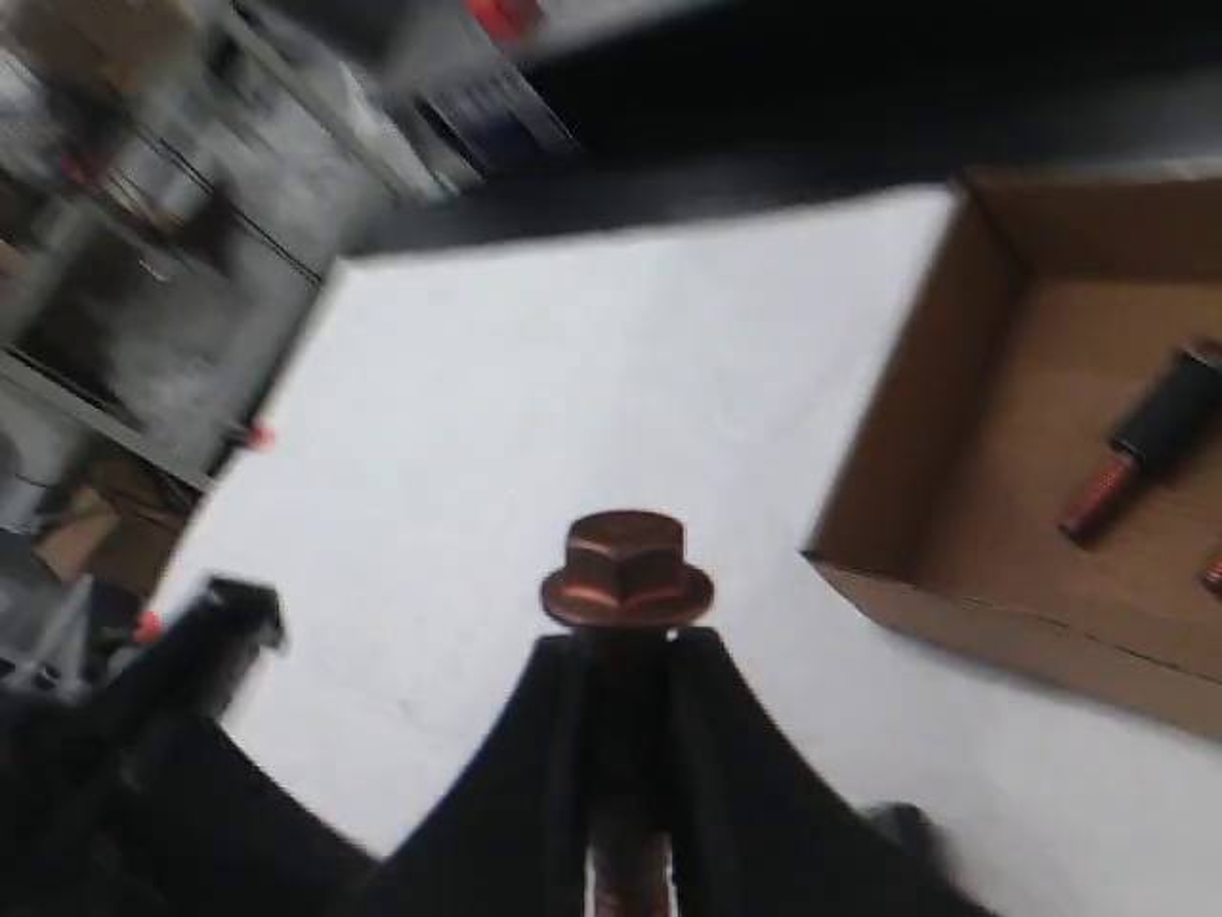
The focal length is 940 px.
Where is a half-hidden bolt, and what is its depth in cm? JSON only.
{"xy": [1180, 402], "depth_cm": 29.7}
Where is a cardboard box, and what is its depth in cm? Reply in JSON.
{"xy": [1058, 300], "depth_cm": 35.4}
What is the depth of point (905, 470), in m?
0.330
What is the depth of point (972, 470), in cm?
34.0
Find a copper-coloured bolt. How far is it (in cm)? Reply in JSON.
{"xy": [625, 577], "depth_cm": 10.1}
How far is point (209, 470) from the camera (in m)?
2.287
